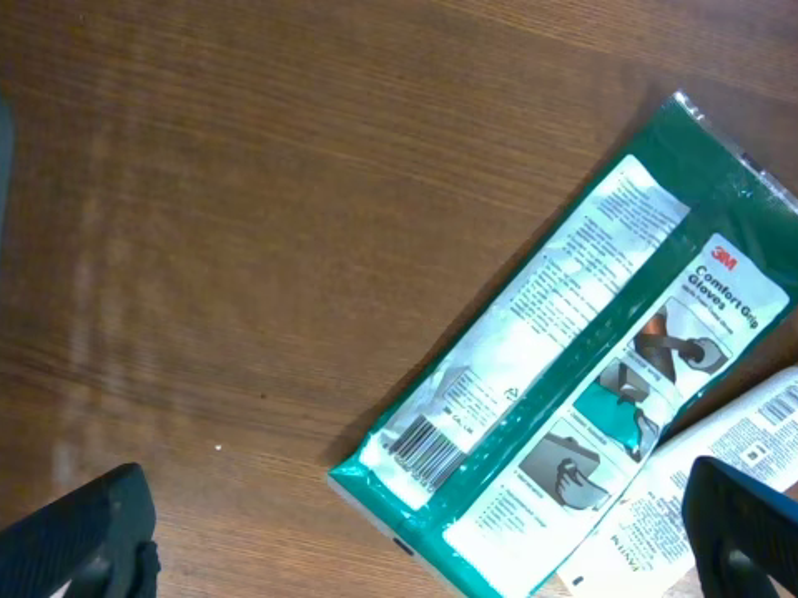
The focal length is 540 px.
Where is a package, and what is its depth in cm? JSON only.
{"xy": [680, 256], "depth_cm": 31.9}
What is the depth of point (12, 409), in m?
0.32
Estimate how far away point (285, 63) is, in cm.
31.8
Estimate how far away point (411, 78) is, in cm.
32.2
